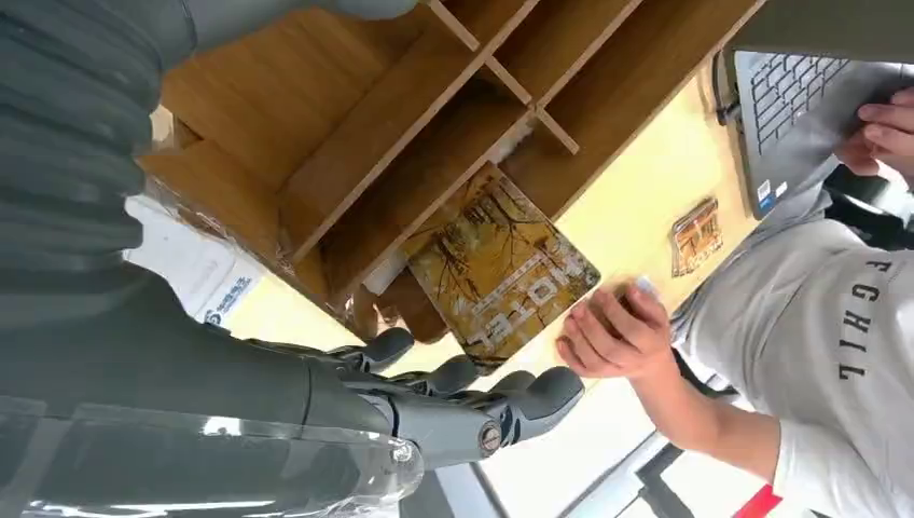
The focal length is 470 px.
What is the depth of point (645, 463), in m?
3.214
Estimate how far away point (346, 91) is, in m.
0.224
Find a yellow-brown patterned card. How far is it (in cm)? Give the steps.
Location: (502, 272)
Edges: (443, 316), (547, 219)
Size in pixels = sqrt((547 - 443)^2 + (316 - 219)^2) = 142 px
True size: about 5.8 cm
Depth = focal length * true size / size in pixels = 470 * 5.8 / 142 = 19.2 cm
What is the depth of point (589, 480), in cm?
299.9
